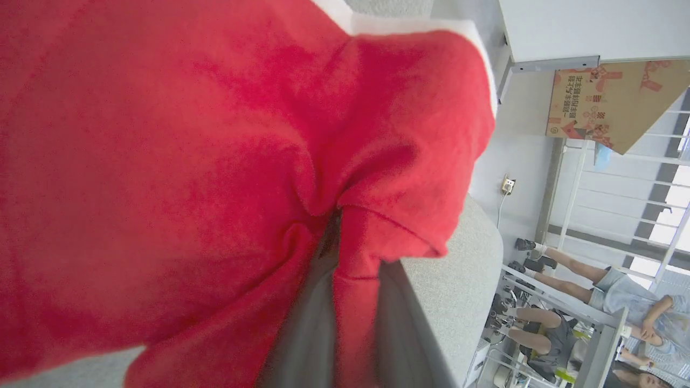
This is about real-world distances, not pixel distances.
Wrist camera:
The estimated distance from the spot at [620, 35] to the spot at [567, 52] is 0.154 m.
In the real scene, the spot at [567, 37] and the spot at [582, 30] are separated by 0.048 m, point to point.
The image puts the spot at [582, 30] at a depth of 0.840 m.
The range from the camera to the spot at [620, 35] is 0.801 m.
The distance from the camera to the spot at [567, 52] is 0.937 m.
